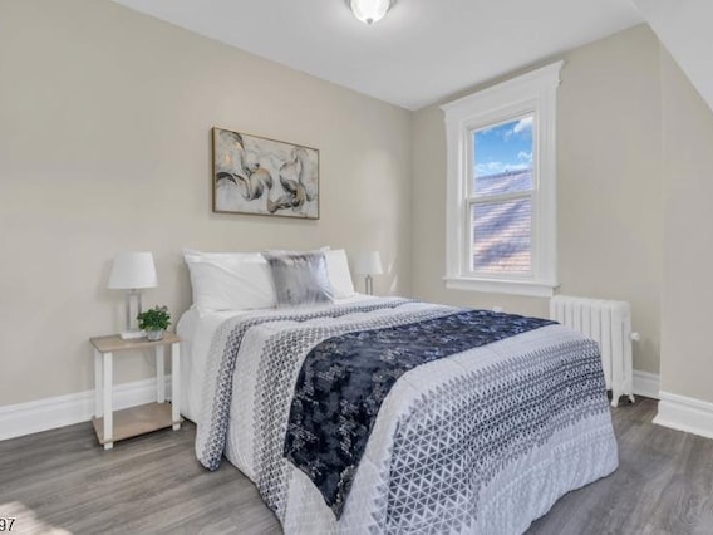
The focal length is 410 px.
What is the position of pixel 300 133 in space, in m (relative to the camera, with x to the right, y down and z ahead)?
(-0.48, -1.14, 3.44)

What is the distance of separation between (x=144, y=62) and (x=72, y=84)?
0.48 m

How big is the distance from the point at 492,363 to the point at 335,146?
2748 mm

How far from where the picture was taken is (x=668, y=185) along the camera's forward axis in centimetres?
245

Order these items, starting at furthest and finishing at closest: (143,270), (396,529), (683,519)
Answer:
(143,270) > (683,519) > (396,529)

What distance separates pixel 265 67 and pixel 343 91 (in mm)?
816

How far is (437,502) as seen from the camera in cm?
116

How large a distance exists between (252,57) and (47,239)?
1.95 metres

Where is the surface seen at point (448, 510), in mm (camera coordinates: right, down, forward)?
(261, 689, 1156)

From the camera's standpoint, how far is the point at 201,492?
1.72 meters

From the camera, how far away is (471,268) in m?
3.97

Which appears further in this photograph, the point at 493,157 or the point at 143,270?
the point at 493,157

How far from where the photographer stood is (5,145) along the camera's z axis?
217 centimetres

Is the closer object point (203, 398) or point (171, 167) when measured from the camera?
point (203, 398)

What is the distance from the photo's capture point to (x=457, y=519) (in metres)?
1.16

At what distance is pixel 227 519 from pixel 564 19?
344 cm

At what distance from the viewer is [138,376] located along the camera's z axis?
8.65 feet

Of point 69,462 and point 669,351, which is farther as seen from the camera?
point 669,351

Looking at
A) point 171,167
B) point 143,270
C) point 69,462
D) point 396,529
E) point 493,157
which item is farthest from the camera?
point 493,157

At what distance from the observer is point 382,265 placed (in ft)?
13.3

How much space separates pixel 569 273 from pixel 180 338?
290 centimetres

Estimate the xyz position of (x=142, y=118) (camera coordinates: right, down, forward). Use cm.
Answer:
(-140, -97, 263)

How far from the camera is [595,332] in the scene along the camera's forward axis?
2.87 m
